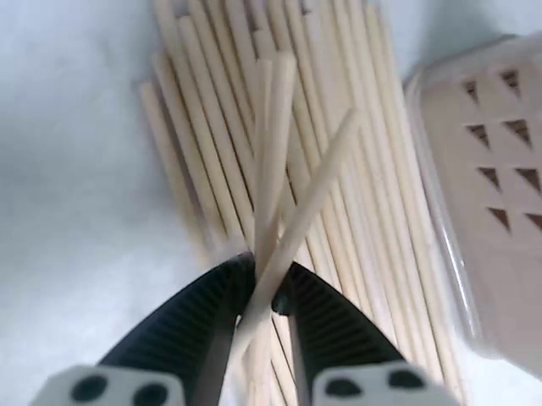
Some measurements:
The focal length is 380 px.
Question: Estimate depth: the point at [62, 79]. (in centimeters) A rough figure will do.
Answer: It's about 12 centimeters away.

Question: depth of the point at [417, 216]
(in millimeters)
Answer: Close to 165 millimeters.

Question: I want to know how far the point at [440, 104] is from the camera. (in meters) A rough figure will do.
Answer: Close to 0.15 meters.

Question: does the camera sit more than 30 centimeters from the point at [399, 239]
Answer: no

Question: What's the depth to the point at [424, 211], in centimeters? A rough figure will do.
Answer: I'd say 16 centimeters.

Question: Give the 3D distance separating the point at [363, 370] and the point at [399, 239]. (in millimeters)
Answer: They're about 94 millimeters apart.

